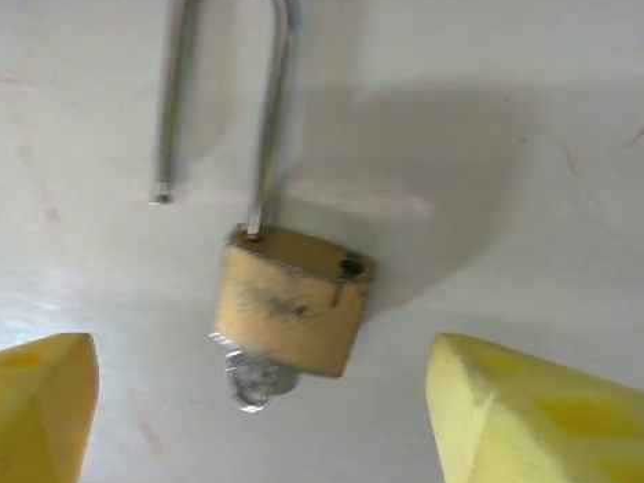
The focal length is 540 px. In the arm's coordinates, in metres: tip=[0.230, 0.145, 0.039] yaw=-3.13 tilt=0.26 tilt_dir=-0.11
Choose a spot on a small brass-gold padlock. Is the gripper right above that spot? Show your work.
Small brass-gold padlock: at (293, 299)
Spot straight below the gripper: (283, 306)
Error right in the image ≈ 0.001 m
Error up in the image ≈ 0.001 m
Image right, in the arm's axes = (cos(yaw), sin(yaw)) = (cos(-3.13), sin(-3.13)) = (-1.000, -0.012)
Image up, in the arm's axes = (-sin(yaw), cos(yaw)) = (0.012, -1.000)
Move = error right * image right + error up * image up = 0.001 * (-1.000, -0.012) + 0.001 * (0.012, -1.000) = (-0.001, -0.001) m
Goal = tip + move = (0.230, 0.145) + (-0.001, -0.001) = (0.229, 0.144) m
Distance to move = sqrt((-0.001)^2 + (-0.001)^2) = 0.001 m
Lined up (within 0.02 m)? 0.001 < 0.02, so yes
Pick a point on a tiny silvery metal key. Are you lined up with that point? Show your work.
Tiny silvery metal key: at (256, 379)
Spot straight below the gripper: (283, 306)
Error right in the image ≈ -0.008 m
Error up in the image ≈ -0.029 m
Image right, in the arm's axes = (cos(yaw), sin(yaw)) = (cos(-3.13), sin(-3.13)) = (-1.000, -0.012)
Image up, in the arm's axes = (-sin(yaw), cos(yaw)) = (0.012, -1.000)
Move = error right * image right + error up * image up = -0.008 * (-1.000, -0.012) + (-0.029) * (0.012, -1.000) = (0.008, 0.029) m
Goal = tip + move = (0.230, 0.145) + (0.008, 0.029) = (0.238, 0.174) m
Distance to move = sqrt(0.008^2 + 0.029^2) = 0.030 m
Lined up (within 0.02 m)? 0.030 >= 0.02, so no
